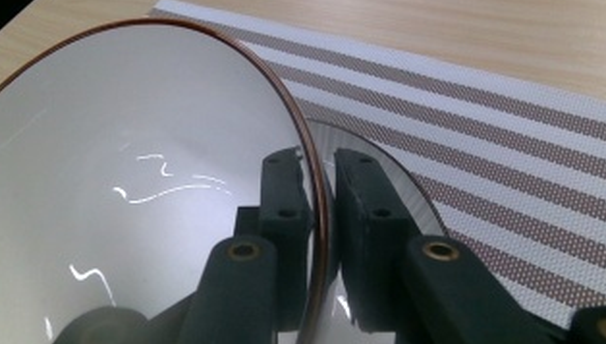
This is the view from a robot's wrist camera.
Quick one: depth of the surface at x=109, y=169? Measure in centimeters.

17.7 centimeters

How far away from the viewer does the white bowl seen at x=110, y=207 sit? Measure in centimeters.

18.0 centimeters

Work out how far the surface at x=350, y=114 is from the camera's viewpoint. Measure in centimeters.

25.8 centimeters

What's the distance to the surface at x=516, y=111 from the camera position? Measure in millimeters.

239 millimeters

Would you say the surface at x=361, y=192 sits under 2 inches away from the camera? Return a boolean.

false

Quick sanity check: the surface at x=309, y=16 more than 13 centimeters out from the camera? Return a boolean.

true

